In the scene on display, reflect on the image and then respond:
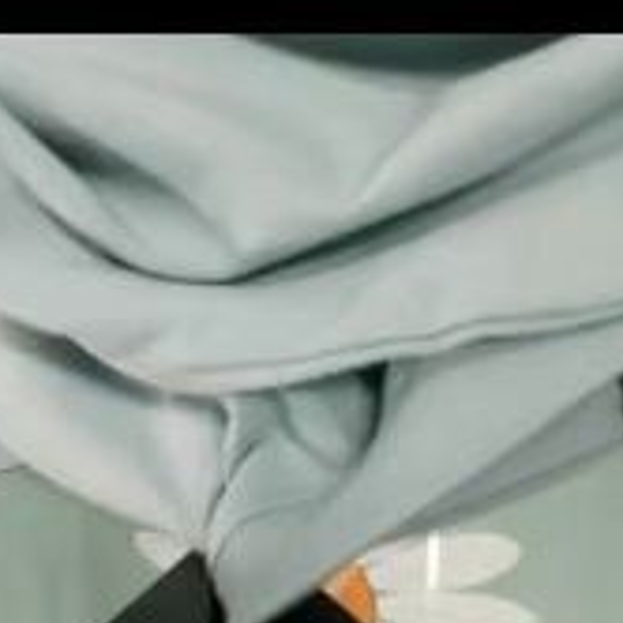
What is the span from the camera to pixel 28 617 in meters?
0.30

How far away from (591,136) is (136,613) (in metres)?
0.12

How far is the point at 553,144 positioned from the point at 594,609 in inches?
4.09

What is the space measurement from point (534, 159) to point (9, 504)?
202 millimetres

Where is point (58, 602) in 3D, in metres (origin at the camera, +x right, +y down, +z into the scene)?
(-0.088, 0.101, 0.287)

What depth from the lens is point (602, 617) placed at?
19.8cm

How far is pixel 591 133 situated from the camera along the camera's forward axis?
0.17 m

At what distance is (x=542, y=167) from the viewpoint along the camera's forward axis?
180 mm

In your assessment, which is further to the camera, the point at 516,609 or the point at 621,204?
the point at 516,609

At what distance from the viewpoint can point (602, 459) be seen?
7.43 inches

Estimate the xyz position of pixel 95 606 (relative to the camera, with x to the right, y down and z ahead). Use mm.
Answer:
(-73, 100, 279)

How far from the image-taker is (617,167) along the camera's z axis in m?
0.17

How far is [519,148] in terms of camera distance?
17.7cm

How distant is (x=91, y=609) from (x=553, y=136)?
208mm

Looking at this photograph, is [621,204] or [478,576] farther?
[478,576]

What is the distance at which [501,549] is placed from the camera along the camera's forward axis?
20.5cm

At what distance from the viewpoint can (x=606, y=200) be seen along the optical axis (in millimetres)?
172

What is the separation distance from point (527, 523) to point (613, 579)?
0.070 feet

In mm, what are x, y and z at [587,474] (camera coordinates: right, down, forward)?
(59, 36, 191)

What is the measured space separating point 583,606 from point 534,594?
0.01 meters

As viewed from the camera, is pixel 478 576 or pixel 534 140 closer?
pixel 534 140
